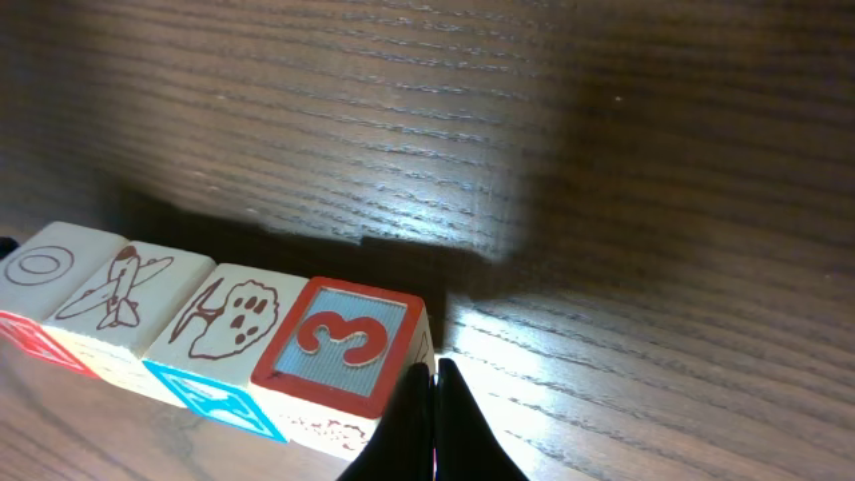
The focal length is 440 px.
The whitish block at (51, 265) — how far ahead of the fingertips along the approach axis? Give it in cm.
3.4 cm.
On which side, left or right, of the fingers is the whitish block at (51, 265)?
Left, that's it.
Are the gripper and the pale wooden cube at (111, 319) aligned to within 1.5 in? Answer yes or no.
No
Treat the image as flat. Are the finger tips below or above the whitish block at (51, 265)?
The finger tips appear below the whitish block at (51, 265) in the image.
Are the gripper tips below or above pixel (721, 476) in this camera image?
The gripper tips appear above pixel (721, 476) in the camera image.
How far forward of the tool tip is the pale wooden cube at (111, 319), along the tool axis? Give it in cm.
Roughly 1.6 cm ahead of the tips.
